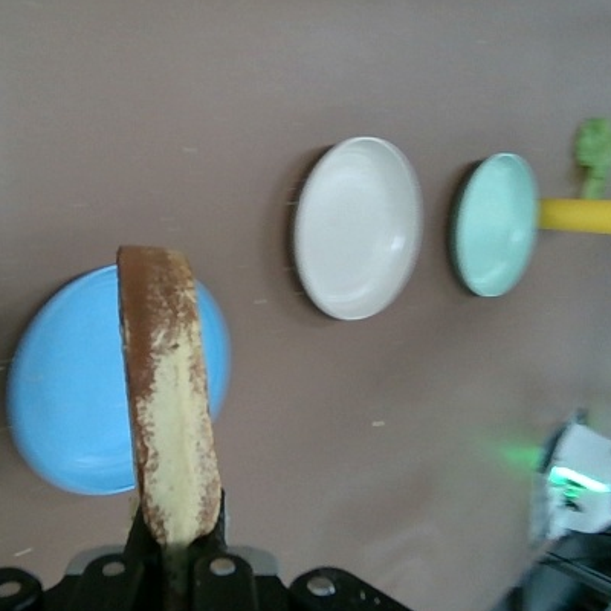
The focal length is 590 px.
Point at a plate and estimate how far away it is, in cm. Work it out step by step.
Pixel: (358, 214)
Endpoints: (357, 138), (357, 318)
Span in the image = 318 - 138 = 180 px
Real span ~ 19.7 cm
Depth = focal length * real span / span in the image = 590 * 19.7 / 180 = 64.6 cm
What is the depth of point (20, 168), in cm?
43.9
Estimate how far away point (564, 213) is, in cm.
88.2
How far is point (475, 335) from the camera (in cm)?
88.1
